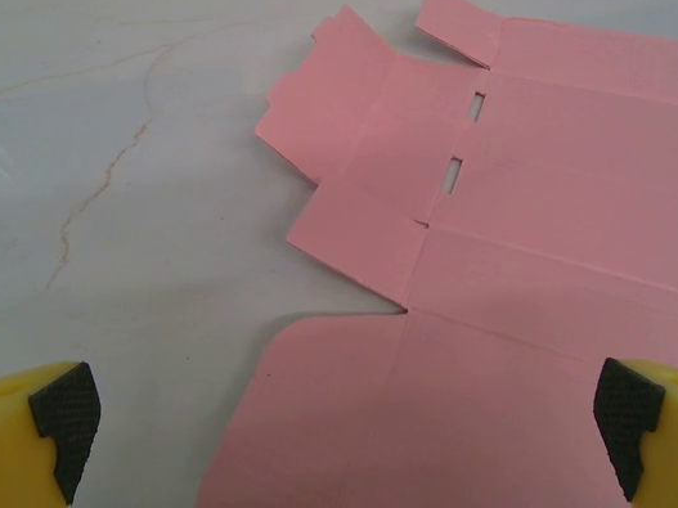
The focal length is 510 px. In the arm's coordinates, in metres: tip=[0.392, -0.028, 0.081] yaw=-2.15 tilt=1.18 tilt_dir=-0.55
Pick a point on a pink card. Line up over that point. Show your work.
Pink card: pixel (584, 238)
Where the gripper would land: (361, 477)
Offset right in the picture ≈ 0.086 m
Offset up in the picture ≈ 0.079 m
Picture right, in the arm's axes = (cos(yaw), sin(yaw)) = (cos(-2.15), sin(-2.15)) = (-0.547, -0.837)
Picture up, in the arm's axes = (-sin(yaw), cos(yaw)) = (0.837, -0.547)
Move = offset right × picture right + offset up × picture up = 0.086 × (-0.547, -0.837) + 0.079 × (0.837, -0.547) = (0.019, -0.115) m
Goal = tip + move = (0.392, -0.028) + (0.019, -0.115) = (0.411, -0.143) m
Distance to move = √(0.019² + (-0.115)²) = 0.117 m
Lined up already (within 0.02 m)? 0.117 ≥ 0.02, so no
